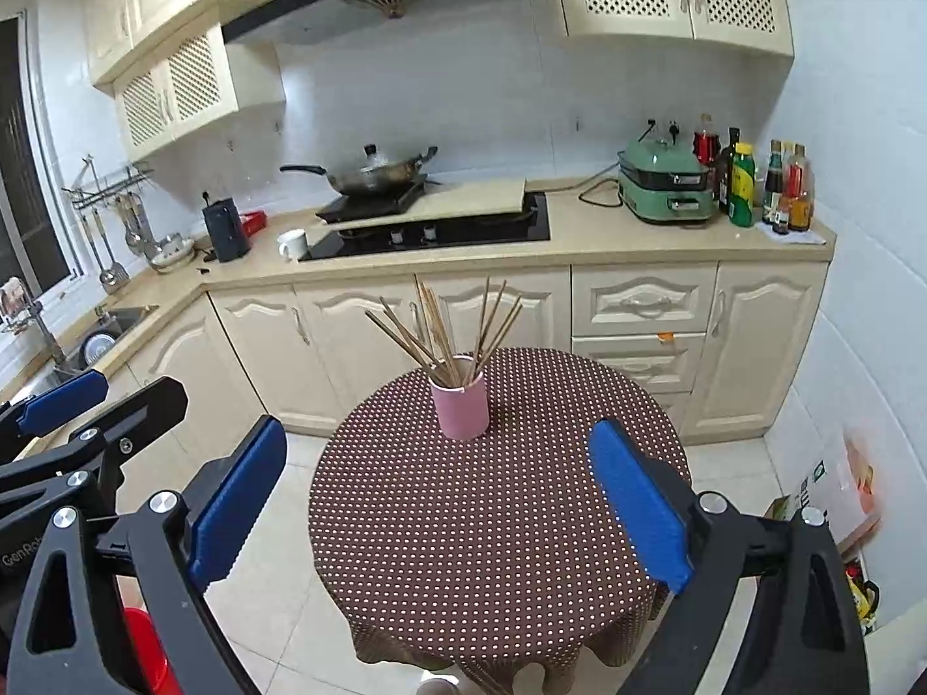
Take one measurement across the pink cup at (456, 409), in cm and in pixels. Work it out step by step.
Actual size ≈ 7.4 cm
Opposite edges: (437, 413), (487, 404)
Size in pixels = √((487 - 437)² + (413 - 404)²) = 51 px
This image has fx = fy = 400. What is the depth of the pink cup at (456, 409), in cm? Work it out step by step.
Distance = focal length × actual size / size in pixels = 400 × 7.4 / 51 = 58.0 cm
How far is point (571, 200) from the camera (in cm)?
122.1
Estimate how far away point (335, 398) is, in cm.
139.2
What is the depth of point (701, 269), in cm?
84.1
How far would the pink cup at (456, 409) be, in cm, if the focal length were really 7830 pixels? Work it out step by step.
Distance = focal length × actual size / size in pixels = 7830 × 7.4 / 51 = 1136.1 cm
